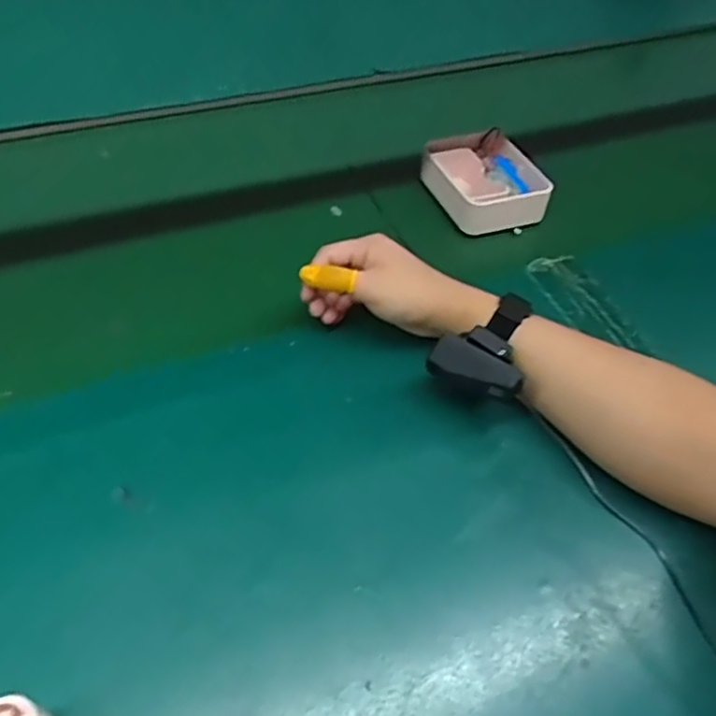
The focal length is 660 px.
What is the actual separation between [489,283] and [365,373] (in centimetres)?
19.1

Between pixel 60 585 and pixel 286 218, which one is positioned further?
pixel 286 218

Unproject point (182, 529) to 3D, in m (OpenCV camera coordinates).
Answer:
(-0.124, 0.121, 0.468)

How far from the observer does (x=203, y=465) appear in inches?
19.69

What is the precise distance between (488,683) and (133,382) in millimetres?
346

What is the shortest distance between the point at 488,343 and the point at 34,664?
37.0 cm

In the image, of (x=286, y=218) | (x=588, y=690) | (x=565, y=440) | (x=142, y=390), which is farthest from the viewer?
(x=286, y=218)

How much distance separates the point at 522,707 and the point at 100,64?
0.872 metres

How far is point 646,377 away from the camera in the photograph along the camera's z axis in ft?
1.512

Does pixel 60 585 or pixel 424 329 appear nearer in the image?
pixel 60 585

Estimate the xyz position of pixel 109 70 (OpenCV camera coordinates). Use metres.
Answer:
(-0.327, -0.379, 0.872)

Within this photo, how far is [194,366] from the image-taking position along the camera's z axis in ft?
1.792

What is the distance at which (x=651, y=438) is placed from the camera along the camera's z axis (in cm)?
45.6

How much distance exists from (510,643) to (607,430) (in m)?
0.160

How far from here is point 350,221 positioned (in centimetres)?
70.3

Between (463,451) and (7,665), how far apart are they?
0.337 metres

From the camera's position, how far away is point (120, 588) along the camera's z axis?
44.7 centimetres

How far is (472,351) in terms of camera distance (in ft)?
1.607

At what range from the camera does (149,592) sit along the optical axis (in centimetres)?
45.0

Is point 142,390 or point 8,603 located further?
point 142,390

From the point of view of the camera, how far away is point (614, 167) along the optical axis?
2.978 ft

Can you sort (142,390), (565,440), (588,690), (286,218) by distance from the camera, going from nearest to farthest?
(588,690) → (565,440) → (142,390) → (286,218)

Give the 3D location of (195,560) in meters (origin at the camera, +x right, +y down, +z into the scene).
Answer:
(-0.113, 0.141, 0.462)
